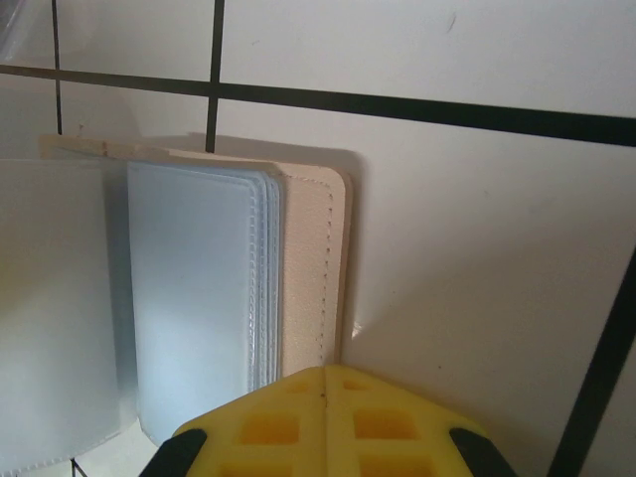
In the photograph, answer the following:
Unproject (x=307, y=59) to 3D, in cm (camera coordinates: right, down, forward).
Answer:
(-0.2, -4.1, 8.6)

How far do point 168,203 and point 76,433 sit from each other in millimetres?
79

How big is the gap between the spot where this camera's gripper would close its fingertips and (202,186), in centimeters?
5.7

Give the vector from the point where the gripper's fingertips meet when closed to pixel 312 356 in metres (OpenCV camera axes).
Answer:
(-0.003, -0.008, 0.000)

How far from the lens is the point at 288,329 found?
9.5cm

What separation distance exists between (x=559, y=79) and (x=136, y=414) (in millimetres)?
154

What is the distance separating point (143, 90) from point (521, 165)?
114mm

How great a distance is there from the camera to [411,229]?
7.7 cm

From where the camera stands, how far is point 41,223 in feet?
0.336

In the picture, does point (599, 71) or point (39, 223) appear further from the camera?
point (39, 223)

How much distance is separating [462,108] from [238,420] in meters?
0.067

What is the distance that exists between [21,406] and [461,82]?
0.446 feet

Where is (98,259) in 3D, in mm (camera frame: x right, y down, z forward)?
(-65, 5, 116)

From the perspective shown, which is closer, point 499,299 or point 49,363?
point 499,299

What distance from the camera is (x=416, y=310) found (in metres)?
0.080

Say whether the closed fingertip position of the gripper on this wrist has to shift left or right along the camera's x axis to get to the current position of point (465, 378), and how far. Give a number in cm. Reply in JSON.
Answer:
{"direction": "right", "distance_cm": 2.7}

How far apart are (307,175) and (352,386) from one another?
45 mm

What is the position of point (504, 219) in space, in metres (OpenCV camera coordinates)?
(0.032, -0.004, 0.067)

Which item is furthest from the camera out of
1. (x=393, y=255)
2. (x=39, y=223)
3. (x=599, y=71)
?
(x=39, y=223)

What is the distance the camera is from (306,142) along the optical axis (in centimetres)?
9.0

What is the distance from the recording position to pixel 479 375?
74 millimetres

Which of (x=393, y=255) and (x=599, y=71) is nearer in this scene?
(x=599, y=71)

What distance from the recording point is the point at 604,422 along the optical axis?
6.3cm

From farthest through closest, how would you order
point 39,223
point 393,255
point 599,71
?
point 39,223, point 393,255, point 599,71

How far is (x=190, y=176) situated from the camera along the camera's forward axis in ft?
0.319

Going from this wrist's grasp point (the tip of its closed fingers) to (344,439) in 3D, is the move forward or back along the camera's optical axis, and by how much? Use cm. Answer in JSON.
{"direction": "back", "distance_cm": 3.2}

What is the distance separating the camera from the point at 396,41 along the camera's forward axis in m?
0.074
